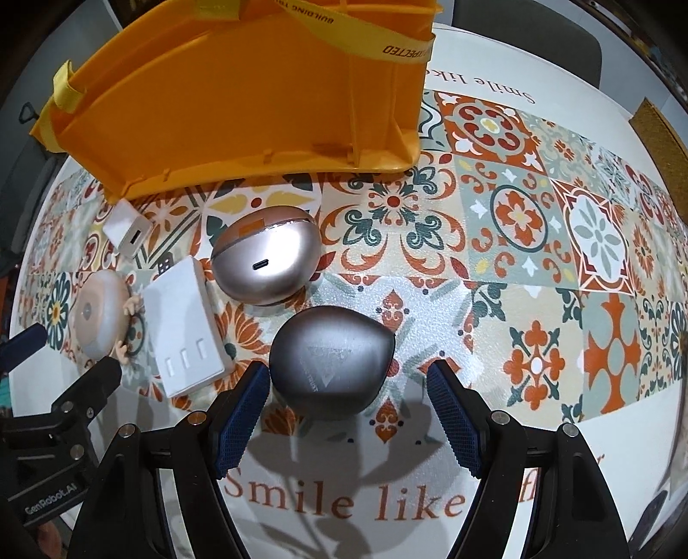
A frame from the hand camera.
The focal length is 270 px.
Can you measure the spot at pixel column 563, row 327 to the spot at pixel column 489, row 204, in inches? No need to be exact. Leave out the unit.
4
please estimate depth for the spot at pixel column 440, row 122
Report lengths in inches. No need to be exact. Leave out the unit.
7
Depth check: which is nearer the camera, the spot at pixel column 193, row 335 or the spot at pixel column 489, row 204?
spot at pixel column 193, row 335
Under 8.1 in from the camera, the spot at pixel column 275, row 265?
Yep
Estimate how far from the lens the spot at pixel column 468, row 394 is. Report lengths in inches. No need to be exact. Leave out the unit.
3
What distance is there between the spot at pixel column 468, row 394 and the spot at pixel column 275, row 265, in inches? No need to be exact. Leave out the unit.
4
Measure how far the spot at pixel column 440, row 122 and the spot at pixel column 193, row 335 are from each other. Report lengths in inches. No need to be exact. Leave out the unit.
9
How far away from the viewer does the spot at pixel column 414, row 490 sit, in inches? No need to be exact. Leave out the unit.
5
